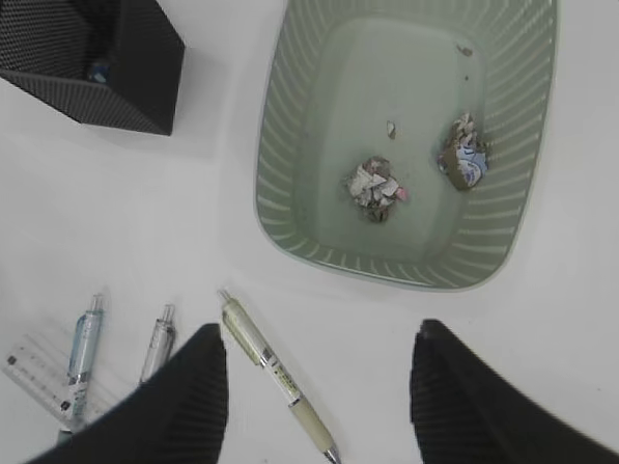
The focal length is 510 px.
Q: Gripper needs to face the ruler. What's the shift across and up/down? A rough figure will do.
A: left by 0.20 metres, down by 0.17 metres
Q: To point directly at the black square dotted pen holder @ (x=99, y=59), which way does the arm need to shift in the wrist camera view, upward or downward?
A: up
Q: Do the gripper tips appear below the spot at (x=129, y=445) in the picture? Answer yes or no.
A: no
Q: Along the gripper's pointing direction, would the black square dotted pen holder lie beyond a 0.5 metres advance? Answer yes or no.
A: no
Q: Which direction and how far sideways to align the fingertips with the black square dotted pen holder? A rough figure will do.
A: left by 0.15 metres
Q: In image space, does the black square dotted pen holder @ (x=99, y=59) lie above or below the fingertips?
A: above
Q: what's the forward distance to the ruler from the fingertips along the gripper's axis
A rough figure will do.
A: 0.20 metres
